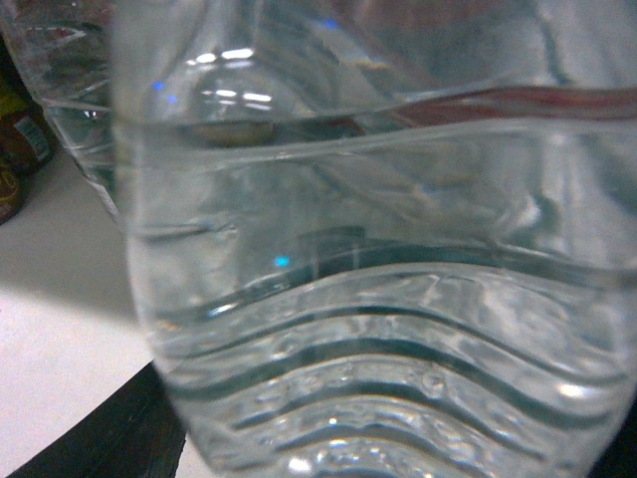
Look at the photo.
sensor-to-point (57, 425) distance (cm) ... 20.0
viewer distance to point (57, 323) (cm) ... 24.1
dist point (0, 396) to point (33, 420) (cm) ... 2.8
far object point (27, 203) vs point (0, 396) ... point (27, 203)
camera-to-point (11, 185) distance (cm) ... 30.6
